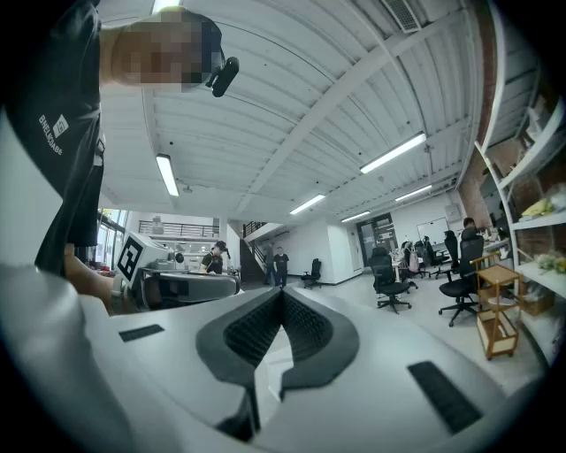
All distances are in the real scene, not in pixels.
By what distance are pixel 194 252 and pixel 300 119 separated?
3659mm

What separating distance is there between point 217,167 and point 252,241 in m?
3.953

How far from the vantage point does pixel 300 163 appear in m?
2.415

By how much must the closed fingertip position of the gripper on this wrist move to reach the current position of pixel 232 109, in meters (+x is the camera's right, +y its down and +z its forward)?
(-0.635, -1.472, 1.186)

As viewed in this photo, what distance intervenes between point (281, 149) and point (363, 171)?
1443 mm

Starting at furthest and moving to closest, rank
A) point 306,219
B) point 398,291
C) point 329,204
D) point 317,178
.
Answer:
point 306,219 > point 329,204 > point 317,178 > point 398,291

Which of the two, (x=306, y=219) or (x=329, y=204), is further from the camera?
(x=306, y=219)

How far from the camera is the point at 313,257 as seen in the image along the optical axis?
511.3 cm

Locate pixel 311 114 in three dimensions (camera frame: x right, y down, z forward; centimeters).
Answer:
(34.1, -135.1, 136.5)

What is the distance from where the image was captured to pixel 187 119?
49.29 inches

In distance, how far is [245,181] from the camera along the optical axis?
2827mm

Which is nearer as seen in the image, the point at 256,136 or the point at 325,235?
the point at 256,136

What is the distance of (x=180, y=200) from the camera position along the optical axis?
10.167 ft

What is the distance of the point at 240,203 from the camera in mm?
3698

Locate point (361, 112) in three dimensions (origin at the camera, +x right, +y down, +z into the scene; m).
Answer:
(1.053, -1.519, 1.361)

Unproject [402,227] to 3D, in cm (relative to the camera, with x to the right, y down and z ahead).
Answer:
(456.6, 14.9, 415.8)

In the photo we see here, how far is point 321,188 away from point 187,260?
3.873m

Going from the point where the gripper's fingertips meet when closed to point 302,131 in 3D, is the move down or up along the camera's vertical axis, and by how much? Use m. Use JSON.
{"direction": "up", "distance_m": 1.283}

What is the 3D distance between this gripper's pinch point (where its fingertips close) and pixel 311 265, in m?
5.378

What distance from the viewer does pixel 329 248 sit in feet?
15.528

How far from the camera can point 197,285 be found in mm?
137

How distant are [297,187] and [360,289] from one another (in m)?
3.425

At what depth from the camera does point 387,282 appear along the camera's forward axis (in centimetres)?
208.5

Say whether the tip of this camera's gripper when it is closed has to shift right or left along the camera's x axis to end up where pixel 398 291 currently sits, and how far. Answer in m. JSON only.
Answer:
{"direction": "right", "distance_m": 1.820}

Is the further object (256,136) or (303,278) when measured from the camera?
(303,278)

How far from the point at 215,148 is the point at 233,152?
311 mm

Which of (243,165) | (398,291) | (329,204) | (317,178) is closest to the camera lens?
(398,291)
